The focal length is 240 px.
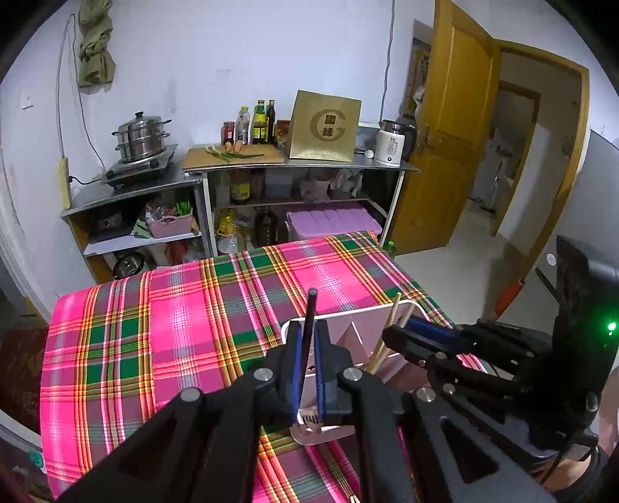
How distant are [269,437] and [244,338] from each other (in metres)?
0.154

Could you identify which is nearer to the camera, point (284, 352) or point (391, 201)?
point (284, 352)

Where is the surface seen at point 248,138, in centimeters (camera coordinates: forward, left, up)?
(117.7, 32.1, 71.4)

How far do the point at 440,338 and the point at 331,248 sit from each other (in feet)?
1.304

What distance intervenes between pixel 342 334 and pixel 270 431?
0.506 feet

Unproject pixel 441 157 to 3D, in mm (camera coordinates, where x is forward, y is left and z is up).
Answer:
(1249, -880, 702)

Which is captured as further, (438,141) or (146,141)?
(438,141)

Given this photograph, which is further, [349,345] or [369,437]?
[349,345]

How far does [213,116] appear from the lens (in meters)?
1.050

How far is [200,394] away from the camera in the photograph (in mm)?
65

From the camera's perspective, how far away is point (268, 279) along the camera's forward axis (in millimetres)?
437

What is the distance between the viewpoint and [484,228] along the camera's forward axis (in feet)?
8.037

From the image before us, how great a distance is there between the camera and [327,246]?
1.755 feet

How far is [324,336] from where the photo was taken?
0.104 meters

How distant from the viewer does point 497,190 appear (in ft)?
9.276

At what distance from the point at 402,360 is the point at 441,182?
1.595 m

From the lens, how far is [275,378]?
7.8 cm
